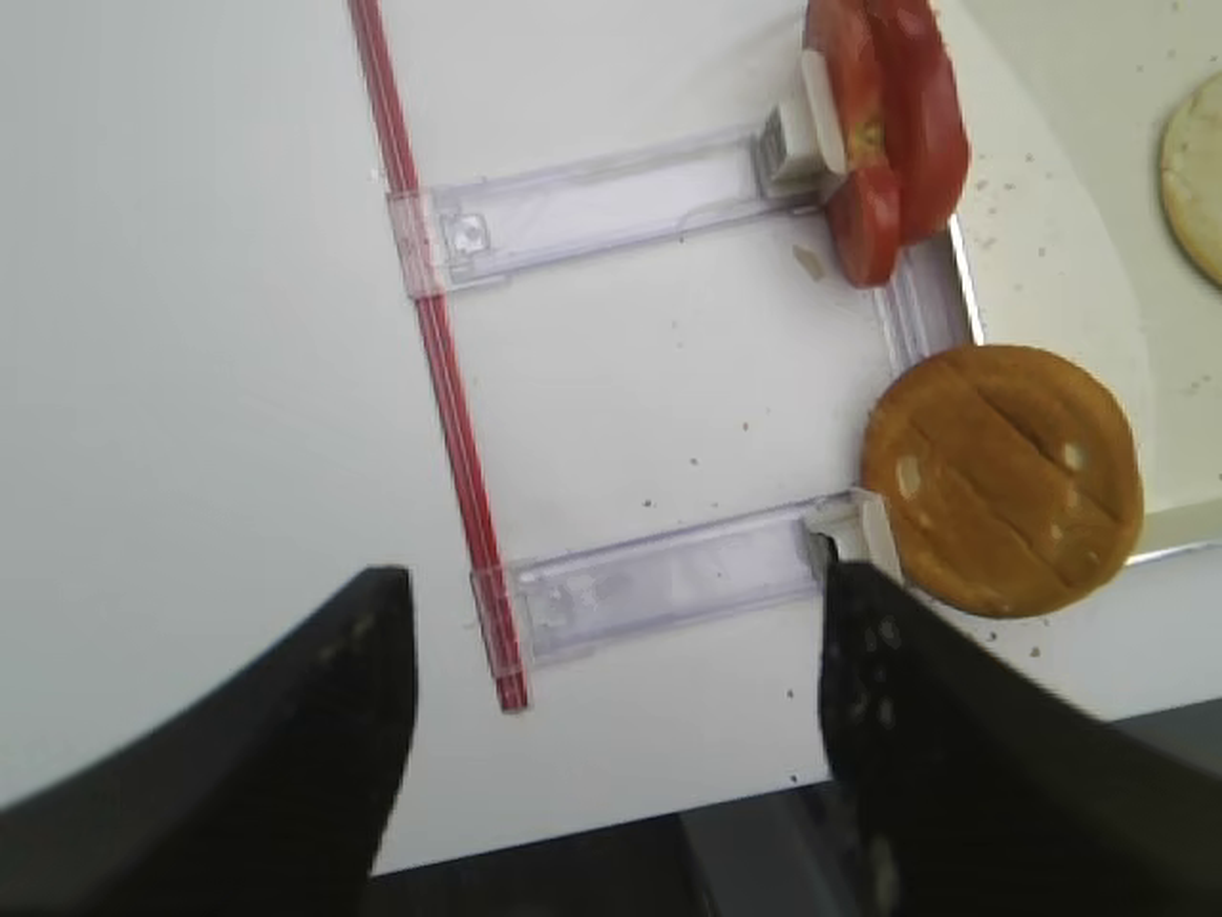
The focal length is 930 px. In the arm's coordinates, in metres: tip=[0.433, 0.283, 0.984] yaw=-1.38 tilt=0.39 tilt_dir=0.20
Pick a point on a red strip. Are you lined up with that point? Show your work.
Red strip: pixel (464, 434)
Going straight down, the gripper lands at: (613, 500)
Offset right in the picture ≈ -0.054 m
Offset up in the picture ≈ 0.025 m
Picture right, in the arm's axes = (cos(yaw), sin(yaw)) = (cos(-1.38), sin(-1.38)) = (0.190, -0.982)
Picture up, in the arm's axes = (-sin(yaw), cos(yaw)) = (0.982, 0.190)
Move = offset right × picture right + offset up × picture up = -0.054 × (0.190, -0.982) + 0.025 × (0.982, 0.190) = (0.014, 0.058) m
New position = tip + move = (0.433, 0.283) + (0.014, 0.058) = (0.447, 0.341) m
Length of the move = √(0.014² + 0.058²) = 0.060 m
Lined up (within 0.02 m)? 0.060 ≥ 0.02, so no
